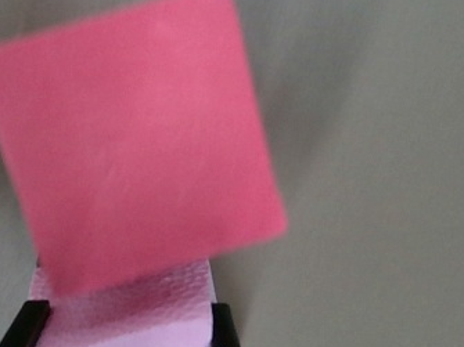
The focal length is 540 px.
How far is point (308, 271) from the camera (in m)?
0.20
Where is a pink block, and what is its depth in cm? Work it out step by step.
Location: (122, 114)
Edge pixels: (97, 17), (172, 266)
Span in pixels = sqrt((172 - 97)^2 + (266 - 17)^2) = 260 px
True span ≈ 6.0 cm
Depth = focal length * true span / span in pixels = 540 * 6.0 / 260 = 12.5 cm
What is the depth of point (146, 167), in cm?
12.4
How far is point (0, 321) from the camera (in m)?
0.19
